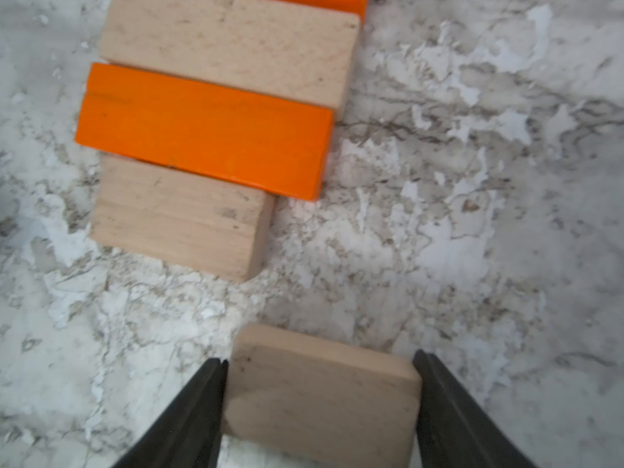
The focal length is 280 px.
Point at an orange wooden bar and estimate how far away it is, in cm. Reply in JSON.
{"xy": [252, 139], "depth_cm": 9.0}
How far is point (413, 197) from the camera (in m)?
0.098
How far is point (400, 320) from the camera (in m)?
0.097
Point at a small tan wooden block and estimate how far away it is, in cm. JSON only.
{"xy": [322, 400], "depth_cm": 8.2}
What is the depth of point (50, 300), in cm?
11.1
